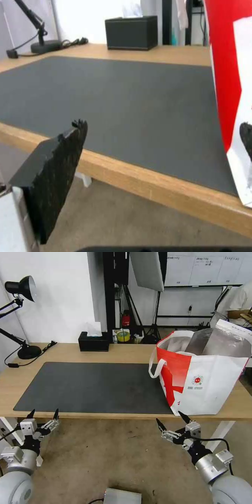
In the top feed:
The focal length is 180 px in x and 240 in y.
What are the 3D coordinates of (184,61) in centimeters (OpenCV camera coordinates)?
(19.5, -16.1, 59.4)

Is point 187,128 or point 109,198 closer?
point 187,128

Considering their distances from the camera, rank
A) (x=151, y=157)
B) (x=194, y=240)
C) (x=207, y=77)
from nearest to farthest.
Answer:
1. (x=151, y=157)
2. (x=207, y=77)
3. (x=194, y=240)

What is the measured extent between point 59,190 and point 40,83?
0.55 meters

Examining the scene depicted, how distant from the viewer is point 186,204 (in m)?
0.24

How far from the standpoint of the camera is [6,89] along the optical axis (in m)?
0.58

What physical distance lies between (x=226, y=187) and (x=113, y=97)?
0.30 metres

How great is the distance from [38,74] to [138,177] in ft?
1.78

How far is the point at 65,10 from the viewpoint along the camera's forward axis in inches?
41.83

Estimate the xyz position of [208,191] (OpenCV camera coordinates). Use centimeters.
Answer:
(10.7, 6.4, 22.4)

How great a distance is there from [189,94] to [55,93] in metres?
0.35

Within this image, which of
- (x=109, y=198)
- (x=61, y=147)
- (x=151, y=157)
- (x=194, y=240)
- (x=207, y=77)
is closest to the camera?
(x=61, y=147)

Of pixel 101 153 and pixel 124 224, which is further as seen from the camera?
pixel 124 224

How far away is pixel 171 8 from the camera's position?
2.981 feet

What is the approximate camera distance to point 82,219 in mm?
1260

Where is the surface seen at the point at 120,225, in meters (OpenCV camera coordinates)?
(-0.033, 0.471, 1.161)

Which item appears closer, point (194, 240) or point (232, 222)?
point (232, 222)

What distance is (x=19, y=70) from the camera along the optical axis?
71.8 cm

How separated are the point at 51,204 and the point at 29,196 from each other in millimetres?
15

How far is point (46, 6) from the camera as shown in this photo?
1.06m

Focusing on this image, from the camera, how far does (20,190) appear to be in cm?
7.8

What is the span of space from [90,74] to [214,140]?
1.419 ft

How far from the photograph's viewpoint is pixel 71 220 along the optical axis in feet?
4.15
